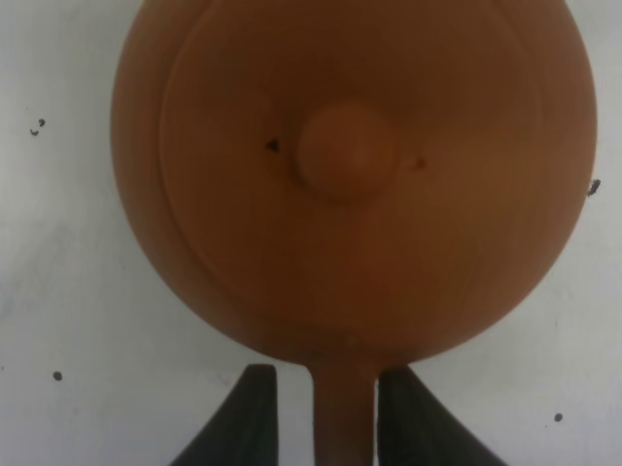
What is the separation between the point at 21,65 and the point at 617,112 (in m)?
0.144

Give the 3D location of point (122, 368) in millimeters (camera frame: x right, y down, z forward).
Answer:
(-50, 37, 159)

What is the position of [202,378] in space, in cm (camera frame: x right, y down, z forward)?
(-2.8, 3.9, 15.8)

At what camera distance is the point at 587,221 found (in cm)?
14.9

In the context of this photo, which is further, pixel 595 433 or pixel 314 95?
pixel 595 433

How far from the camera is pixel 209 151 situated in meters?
0.118

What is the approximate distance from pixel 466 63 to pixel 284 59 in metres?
0.035

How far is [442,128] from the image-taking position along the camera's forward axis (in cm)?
11.7

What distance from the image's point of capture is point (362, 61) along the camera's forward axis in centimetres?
11.4

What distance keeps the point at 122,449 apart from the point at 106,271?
2.03 inches

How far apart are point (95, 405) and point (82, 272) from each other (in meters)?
0.038

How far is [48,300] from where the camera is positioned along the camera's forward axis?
15.7cm

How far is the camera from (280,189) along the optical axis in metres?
0.117

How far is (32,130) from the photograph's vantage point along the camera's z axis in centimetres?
14.7

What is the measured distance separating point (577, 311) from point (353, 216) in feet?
0.244

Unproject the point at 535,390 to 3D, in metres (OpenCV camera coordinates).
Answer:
(0.061, 0.043, 0.160)

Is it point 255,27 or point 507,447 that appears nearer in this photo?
point 255,27

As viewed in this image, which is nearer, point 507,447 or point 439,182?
point 439,182

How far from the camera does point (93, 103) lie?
0.144 metres

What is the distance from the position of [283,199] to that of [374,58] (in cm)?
3.2

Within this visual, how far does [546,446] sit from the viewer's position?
16.2cm
